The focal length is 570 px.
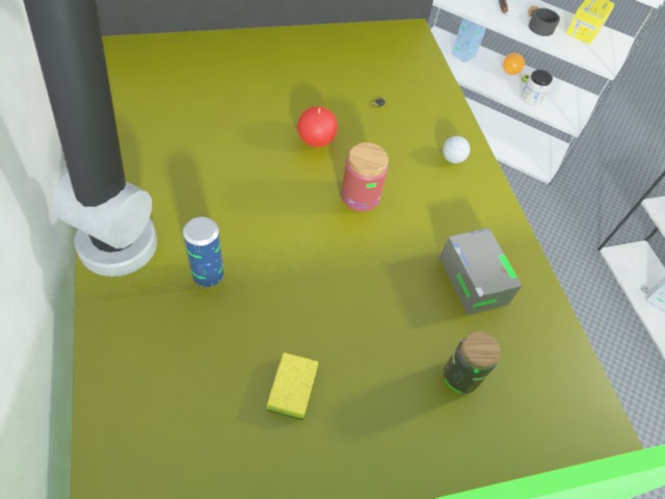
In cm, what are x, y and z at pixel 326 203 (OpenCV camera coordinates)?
(-1.1, -8.8, 109.2)

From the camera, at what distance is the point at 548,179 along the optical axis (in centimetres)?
228.5

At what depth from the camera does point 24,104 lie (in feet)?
3.033

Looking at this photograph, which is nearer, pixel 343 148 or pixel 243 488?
pixel 243 488

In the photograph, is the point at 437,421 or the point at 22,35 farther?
the point at 22,35

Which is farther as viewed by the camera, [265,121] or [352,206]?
[265,121]

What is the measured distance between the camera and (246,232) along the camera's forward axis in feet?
3.401

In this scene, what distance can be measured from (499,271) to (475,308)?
73 mm

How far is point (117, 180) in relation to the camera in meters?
0.843

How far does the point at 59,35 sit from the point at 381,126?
71.2 cm

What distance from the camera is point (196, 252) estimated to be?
0.874 m

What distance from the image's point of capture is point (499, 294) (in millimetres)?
948

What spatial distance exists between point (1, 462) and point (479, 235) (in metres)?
0.771

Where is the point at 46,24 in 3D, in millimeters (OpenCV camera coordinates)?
(-319, -251, 636)

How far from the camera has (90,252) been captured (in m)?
0.942

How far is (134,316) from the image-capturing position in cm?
92.3

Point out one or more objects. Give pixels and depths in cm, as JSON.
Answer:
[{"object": "box", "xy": [479, 271], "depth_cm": 95.5}, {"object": "jar", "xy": [472, 362], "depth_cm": 81.8}, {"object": "sponge", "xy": [292, 386], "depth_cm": 85.8}, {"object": "ball", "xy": [455, 149], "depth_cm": 114.1}]

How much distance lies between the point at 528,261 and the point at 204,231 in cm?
59.3
